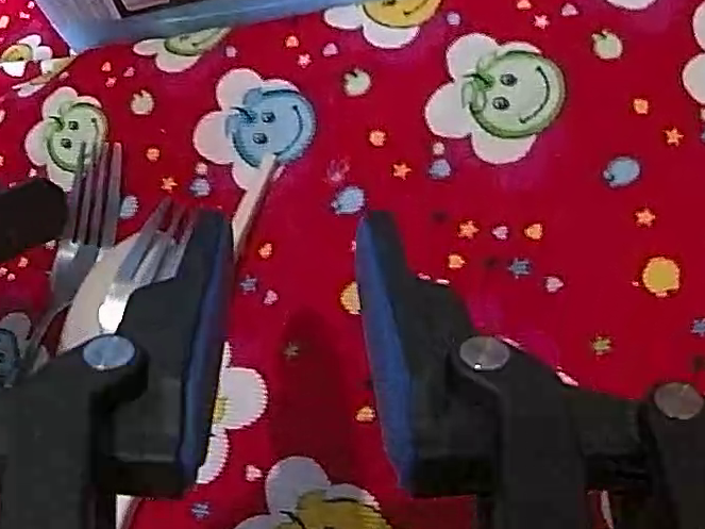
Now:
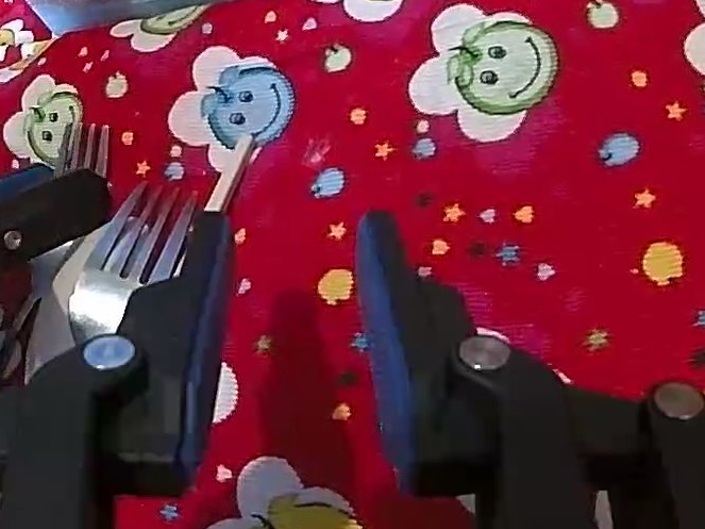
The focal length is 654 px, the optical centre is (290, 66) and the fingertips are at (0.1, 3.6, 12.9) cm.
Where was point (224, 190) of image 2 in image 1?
[249, 207]
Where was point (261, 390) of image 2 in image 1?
[287, 394]
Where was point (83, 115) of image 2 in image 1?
[107, 130]
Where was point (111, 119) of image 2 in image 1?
[134, 136]
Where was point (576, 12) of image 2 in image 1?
[583, 42]
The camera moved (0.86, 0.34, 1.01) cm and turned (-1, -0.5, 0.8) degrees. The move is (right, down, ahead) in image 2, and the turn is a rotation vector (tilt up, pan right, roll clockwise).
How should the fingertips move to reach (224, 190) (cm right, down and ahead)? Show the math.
Match in image 1: (249, 207)
Lens distortion: small
With the camera's turn undone = (249, 207) rotated by (1, 0.5, -0.8) degrees = (257, 196)
Disparity in x = 257 − 224 = 33 px
Pixels from centre = 257 − 290 = -33 px
Depth = (focal length × move right − pixels from centre × move ahead) ÷ disparity = (654 × 0.86 − (-33) × 1.01) ÷ 33 = (562.44 − (-33.33)) ÷ 33 = 595.77 ÷ 33 = 18.1 cm
Right of the camera = (x − centre x) × depth ÷ focal length = (224 − 290) × 18.1 ÷ 654 = -1.8 cm
Down from the camera = (y − centre y) × depth ÷ focal length = (190 − 66) × 18.1 ÷ 654 = 3.4 cm
Offset = (right, down, depth) − fingertips = (-1.8, 3.4, 18.1) − (0.1, 3.6, 12.9) = (-1.9, -0.2, 5.2) cm
Would closing now pinch that exact spot? no
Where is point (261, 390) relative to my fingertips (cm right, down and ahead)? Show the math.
Match in image 1: (287, 394)
Lens distortion: too large to triangulate
Depth by eye ≈ 13.5 cm
Right of the camera ≈ -0.7 cm
Down from the camera ≈ 7.3 cm
Offset = (right, down, depth) − fingertips = (-0.7, 7.3, 13.5) − (0.1, 3.6, 12.9) = (-0.8, 3.7, 0.6) cm
Would closing now pinch that exact spot? no
